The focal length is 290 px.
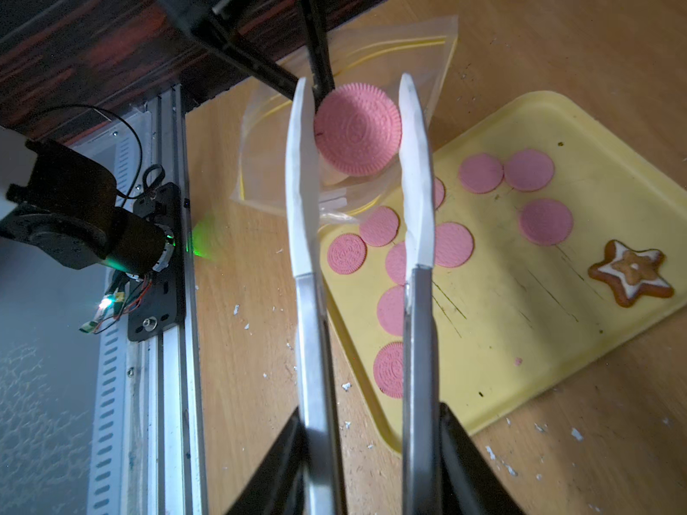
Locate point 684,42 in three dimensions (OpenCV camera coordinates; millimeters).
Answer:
(336, -198, 257)

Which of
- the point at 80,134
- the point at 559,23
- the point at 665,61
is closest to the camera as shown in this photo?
the point at 665,61

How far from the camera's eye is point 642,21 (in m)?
0.28

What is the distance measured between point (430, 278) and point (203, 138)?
47.9 cm

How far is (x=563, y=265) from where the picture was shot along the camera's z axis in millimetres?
232

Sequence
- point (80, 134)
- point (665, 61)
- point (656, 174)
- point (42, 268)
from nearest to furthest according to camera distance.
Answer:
1. point (656, 174)
2. point (665, 61)
3. point (42, 268)
4. point (80, 134)

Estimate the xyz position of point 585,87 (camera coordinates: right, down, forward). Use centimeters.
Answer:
(24.9, -16.3, 27.7)

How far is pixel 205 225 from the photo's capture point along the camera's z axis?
39.5 cm

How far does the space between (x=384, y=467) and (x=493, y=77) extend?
15.21 inches

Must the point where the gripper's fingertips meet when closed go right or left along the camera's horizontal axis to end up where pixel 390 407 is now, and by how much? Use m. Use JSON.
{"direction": "right", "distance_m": 0.033}

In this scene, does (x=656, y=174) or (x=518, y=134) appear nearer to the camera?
(x=656, y=174)

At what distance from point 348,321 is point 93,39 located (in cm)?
55.4

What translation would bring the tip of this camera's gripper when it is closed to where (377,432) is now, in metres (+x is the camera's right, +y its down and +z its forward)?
(0.020, 0.082, 0.137)

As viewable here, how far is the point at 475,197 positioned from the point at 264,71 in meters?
0.21

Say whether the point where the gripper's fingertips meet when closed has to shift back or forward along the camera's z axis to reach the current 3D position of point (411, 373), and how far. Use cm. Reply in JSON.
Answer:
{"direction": "back", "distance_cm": 1.7}

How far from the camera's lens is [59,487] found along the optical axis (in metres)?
0.33

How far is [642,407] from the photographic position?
18.8cm

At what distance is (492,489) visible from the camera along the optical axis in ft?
0.20

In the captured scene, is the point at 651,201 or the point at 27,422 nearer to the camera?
the point at 651,201

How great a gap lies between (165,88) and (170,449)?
53.4cm

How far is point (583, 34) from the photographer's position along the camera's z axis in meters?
0.30

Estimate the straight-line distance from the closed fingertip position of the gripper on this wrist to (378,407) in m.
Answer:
0.17

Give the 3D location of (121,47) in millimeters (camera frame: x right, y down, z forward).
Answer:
(-344, -306, 476)

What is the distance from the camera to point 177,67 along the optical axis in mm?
513

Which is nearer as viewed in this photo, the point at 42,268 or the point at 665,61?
the point at 665,61

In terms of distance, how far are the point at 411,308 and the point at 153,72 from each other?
24.72 inches

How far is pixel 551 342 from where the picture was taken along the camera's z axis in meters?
0.22
